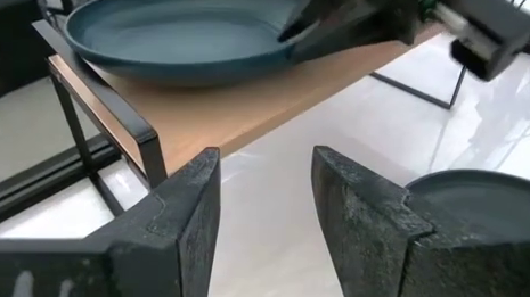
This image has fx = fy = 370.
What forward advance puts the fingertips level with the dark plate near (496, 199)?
Roughly 0.194 metres.
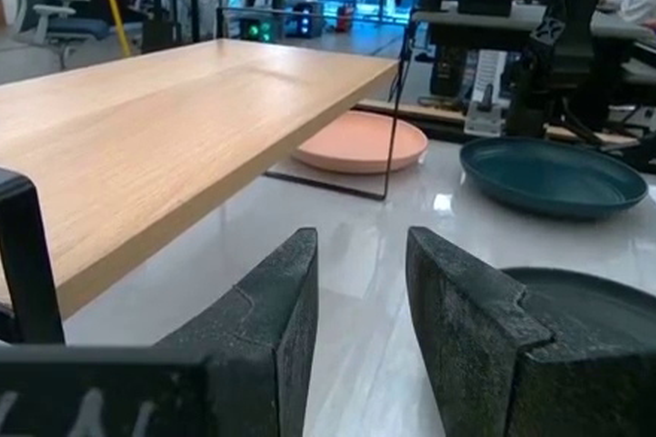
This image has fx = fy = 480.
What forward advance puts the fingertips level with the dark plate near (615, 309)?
Roughly 0.188 metres.
